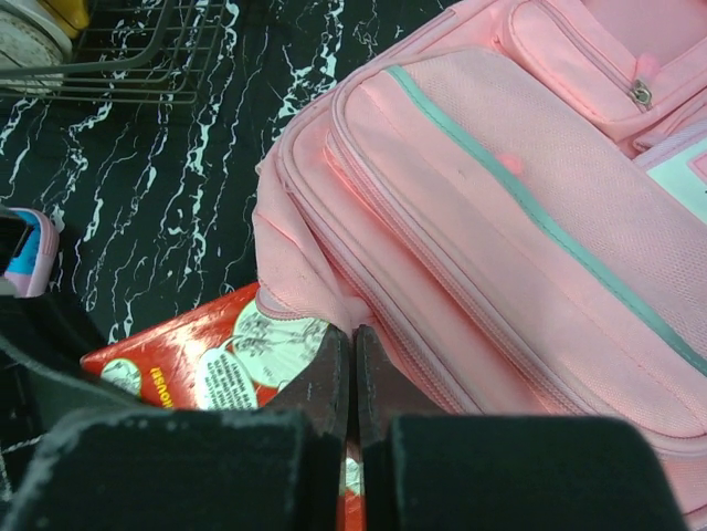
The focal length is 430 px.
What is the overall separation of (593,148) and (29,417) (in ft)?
1.006

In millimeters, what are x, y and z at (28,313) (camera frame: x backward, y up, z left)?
(-232, -24, 179)

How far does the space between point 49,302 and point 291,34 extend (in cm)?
40.2

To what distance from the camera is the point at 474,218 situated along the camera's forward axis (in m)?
0.191

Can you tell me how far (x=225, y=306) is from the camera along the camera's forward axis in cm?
22.0

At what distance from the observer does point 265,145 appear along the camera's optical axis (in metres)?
0.473

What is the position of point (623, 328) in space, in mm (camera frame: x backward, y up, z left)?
(-179, -24, -111)

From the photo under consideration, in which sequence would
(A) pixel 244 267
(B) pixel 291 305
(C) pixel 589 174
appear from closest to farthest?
(B) pixel 291 305 → (C) pixel 589 174 → (A) pixel 244 267

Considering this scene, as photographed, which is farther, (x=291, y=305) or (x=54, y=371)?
(x=54, y=371)

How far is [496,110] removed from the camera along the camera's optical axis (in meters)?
0.211

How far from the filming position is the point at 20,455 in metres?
0.204

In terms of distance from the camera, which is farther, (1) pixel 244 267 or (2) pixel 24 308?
(1) pixel 244 267

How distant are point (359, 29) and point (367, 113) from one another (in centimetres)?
34.1

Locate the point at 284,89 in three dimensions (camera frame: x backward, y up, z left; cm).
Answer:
(-48.7, 20.5, 8.3)

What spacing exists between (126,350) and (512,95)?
23.5cm

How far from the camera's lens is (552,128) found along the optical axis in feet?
0.686

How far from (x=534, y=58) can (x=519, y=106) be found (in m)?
0.045

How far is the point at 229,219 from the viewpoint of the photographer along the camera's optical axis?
461 mm

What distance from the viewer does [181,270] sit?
17.98 inches

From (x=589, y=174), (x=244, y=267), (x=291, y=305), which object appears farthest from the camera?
(x=244, y=267)

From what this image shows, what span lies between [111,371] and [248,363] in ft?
0.241

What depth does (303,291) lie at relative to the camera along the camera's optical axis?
0.154 metres
